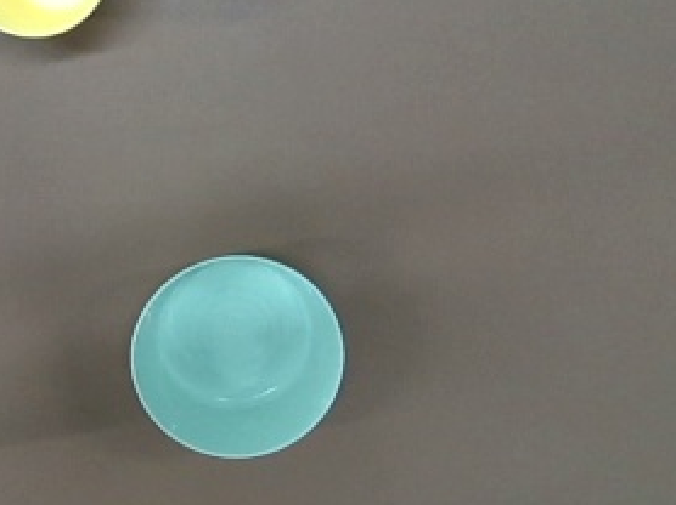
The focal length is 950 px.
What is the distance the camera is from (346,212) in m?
0.567

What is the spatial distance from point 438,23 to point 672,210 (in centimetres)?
18.2

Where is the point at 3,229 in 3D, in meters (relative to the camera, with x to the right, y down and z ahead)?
(-0.197, -0.013, 0.537)

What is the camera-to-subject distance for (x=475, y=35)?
1.810ft

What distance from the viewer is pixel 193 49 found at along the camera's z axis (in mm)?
529

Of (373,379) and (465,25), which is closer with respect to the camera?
(465,25)

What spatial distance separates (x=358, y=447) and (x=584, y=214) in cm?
19.7

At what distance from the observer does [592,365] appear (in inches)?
24.18

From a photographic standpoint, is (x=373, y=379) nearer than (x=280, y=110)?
No

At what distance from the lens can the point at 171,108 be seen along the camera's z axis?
1.755 feet

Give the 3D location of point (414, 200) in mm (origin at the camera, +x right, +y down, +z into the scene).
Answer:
(44, -31, 571)

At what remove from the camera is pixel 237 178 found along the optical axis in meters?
0.551

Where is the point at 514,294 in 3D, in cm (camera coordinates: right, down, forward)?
(10.4, 2.5, 59.5)

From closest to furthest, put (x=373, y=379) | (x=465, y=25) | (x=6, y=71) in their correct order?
(x=6, y=71) < (x=465, y=25) < (x=373, y=379)

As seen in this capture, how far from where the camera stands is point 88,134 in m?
0.531

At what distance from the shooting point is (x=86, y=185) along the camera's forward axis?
53.9 centimetres

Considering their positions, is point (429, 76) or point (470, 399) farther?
point (470, 399)

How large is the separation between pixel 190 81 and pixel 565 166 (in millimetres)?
226

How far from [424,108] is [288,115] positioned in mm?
79

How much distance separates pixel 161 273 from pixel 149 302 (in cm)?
1.9

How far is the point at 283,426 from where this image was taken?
56.3cm

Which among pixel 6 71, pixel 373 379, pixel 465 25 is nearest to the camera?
pixel 6 71

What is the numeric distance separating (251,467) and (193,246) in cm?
14.7
